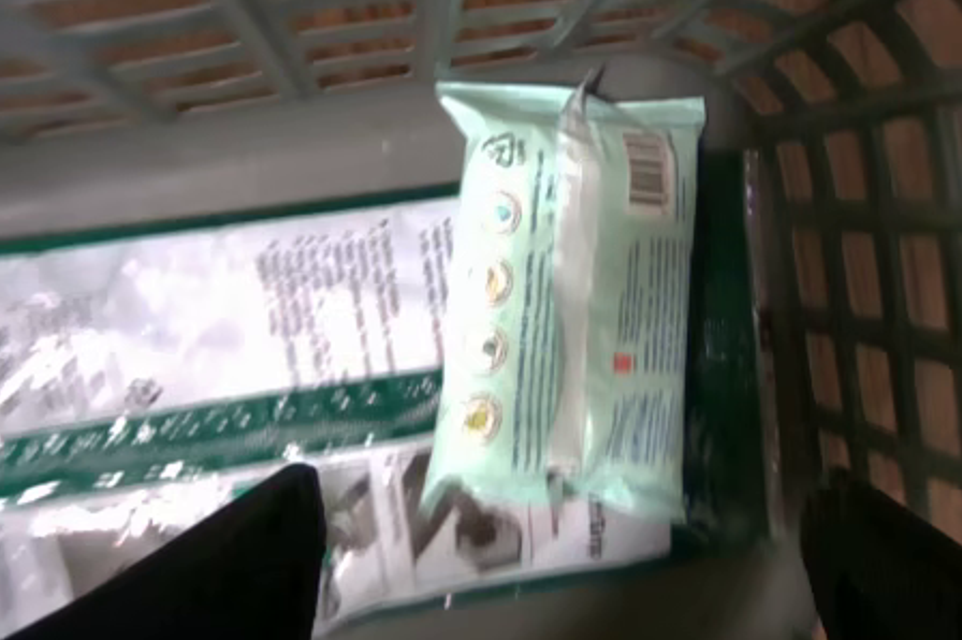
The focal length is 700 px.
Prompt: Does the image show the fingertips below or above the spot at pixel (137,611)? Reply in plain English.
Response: The fingertips appear above the spot at pixel (137,611) in the image.

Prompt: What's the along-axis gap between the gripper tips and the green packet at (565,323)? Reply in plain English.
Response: The along-axis distance from the fingertips to the green packet at (565,323) works out to 102 mm.

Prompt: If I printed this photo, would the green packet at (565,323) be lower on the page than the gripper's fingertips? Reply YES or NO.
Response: NO.

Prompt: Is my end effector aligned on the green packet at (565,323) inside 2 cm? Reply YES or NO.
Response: NO

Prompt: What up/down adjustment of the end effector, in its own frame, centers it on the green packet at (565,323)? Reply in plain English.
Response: The gripper's vertical error to the green packet at (565,323), expressed in its own frame, is 33 mm down.

